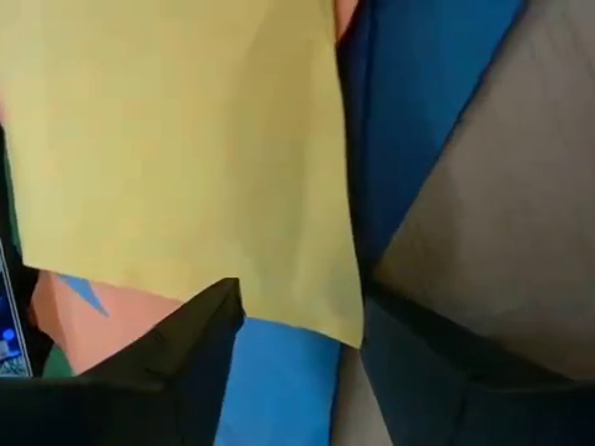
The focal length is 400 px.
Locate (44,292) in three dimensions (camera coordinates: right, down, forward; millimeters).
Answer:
(-195, 54, 291)

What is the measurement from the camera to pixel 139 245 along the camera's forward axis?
0.17 m

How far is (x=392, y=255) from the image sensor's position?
0.10 m

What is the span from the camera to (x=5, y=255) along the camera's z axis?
304mm

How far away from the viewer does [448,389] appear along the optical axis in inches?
2.49

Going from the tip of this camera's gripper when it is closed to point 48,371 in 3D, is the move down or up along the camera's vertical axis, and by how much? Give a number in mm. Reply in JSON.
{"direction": "down", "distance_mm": 98}

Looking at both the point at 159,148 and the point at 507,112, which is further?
the point at 159,148

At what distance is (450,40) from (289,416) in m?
0.12

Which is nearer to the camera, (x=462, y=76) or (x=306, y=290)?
(x=462, y=76)

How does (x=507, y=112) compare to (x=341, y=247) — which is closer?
(x=507, y=112)

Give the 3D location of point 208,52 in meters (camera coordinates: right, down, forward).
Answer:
(-0.028, -0.054, 0.125)

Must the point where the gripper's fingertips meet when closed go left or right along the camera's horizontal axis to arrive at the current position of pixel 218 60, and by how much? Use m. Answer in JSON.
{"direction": "left", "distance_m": 0.025}

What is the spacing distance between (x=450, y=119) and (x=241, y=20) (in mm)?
66

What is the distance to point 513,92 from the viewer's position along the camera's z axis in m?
0.08

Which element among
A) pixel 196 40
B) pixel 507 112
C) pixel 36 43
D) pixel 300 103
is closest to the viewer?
pixel 507 112

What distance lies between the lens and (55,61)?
0.20 m

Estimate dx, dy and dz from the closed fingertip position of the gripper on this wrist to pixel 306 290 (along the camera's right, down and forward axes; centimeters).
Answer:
(0.2, 0.0, 0.7)

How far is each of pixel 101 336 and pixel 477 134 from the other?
22.7cm

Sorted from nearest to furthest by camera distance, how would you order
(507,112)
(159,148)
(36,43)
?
1. (507,112)
2. (159,148)
3. (36,43)

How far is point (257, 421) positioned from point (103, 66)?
0.530 ft

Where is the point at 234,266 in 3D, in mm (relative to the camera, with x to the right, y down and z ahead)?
(-21, 15, 134)

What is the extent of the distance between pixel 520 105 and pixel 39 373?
363 millimetres

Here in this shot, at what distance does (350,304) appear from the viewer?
0.353 feet

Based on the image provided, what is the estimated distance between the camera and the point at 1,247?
304mm

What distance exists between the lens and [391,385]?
0.274 feet

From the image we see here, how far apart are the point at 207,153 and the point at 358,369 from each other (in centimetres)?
8.3

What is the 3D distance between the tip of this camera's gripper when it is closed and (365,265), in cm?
1.9
